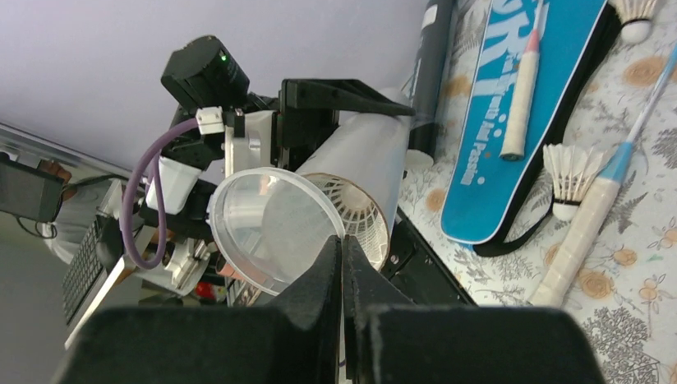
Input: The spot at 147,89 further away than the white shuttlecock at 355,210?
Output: yes
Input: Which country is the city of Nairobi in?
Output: Kenya
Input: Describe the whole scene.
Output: A robot arm with a black gripper holds a white tube with a clear lid, and a shuttlecock shows inside its open end. To the right, badminton rackets, shuttlecocks and a blue bag lie on a cloth with a floral pattern. The dark fingers of the camera's own gripper appear at the bottom.
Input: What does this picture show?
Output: A robot gripper holds a white shuttlecock tube beside a table of badminton gear, seen from another gripper's camera.
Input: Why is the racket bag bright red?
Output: The bag isn't red; it is blue with white lettering and a black edge.
